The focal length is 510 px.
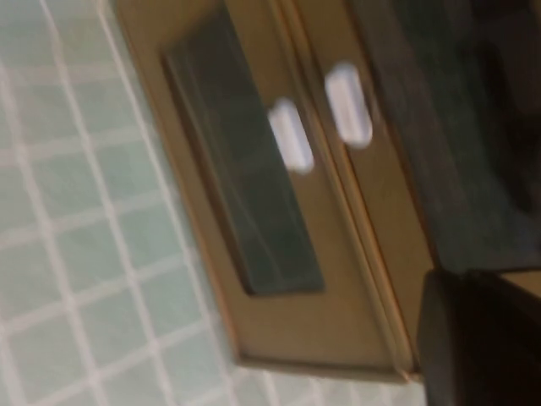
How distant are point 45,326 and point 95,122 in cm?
13.2

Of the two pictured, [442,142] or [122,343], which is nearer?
[442,142]

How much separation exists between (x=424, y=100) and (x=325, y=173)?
6.0 cm

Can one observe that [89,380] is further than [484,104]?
Yes

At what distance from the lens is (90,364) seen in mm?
300

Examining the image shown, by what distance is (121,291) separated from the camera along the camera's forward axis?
32.1cm

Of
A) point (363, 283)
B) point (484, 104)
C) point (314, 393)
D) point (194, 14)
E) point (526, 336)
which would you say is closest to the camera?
point (526, 336)

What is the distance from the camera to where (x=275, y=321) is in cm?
31.8

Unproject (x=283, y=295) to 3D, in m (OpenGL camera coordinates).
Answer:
(0.012, -0.052, -0.307)

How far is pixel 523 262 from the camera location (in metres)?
0.211

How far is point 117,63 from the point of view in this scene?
355 millimetres

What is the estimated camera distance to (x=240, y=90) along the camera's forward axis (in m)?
0.296

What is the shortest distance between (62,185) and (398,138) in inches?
7.88

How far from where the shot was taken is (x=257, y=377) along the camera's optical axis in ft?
1.231

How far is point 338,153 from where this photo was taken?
0.253m

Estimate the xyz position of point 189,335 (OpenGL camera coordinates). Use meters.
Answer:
(-0.050, -0.085, -0.345)

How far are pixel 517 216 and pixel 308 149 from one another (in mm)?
102

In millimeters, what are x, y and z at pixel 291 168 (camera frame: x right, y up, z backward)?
(15, 22, -278)

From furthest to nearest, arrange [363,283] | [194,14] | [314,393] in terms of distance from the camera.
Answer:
[314,393] > [194,14] > [363,283]

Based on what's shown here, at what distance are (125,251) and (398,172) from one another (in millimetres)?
182

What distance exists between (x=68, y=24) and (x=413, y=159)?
0.244 meters

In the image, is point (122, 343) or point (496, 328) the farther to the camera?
point (122, 343)

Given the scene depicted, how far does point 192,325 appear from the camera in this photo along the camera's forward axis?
34.8cm
